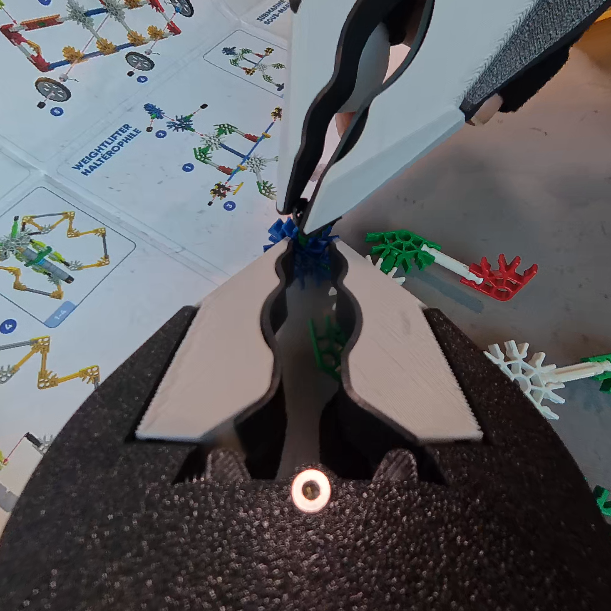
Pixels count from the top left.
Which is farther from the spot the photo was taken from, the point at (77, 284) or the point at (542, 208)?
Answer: point at (542, 208)
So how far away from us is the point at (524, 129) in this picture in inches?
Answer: 8.7
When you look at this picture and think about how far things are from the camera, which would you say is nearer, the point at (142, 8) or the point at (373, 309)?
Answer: point at (373, 309)
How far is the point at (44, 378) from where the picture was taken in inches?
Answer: 6.1
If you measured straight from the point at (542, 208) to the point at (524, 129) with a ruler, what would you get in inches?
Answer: 2.7
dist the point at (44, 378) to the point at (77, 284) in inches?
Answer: 1.8
